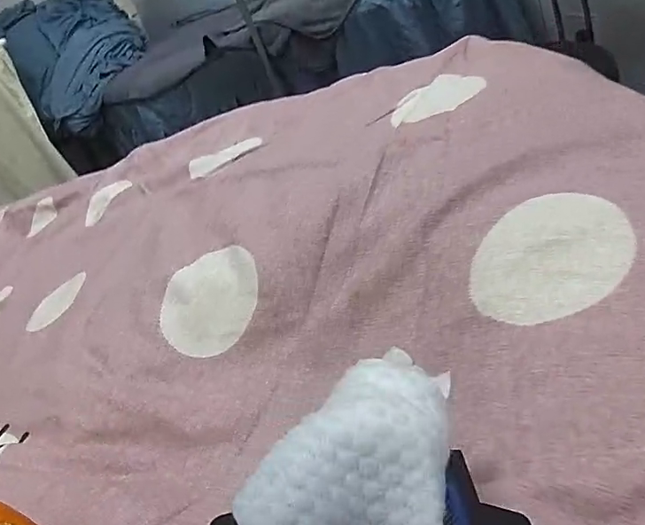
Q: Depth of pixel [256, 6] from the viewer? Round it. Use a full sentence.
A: Measured from the camera, pixel [256, 6] is 1.06 m away.
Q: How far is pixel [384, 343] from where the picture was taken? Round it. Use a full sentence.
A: The camera sees pixel [384, 343] at a depth of 0.24 m.
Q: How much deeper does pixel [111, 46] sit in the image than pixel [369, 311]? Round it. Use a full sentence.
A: The difference in camera distance, pixel [111, 46] minus pixel [369, 311], is 1.60 m.
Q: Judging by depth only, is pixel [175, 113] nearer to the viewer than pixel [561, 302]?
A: Nope
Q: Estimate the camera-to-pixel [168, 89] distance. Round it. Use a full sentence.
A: Relative to the camera, pixel [168, 89] sits at a depth of 1.34 m.
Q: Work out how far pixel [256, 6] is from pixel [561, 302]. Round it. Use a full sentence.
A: Between pixel [256, 6] and pixel [561, 302], the distance is 1.06 m.
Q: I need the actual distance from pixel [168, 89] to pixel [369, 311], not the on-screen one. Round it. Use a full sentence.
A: Measured in 3D, the distance from pixel [168, 89] to pixel [369, 311] is 1.27 m.
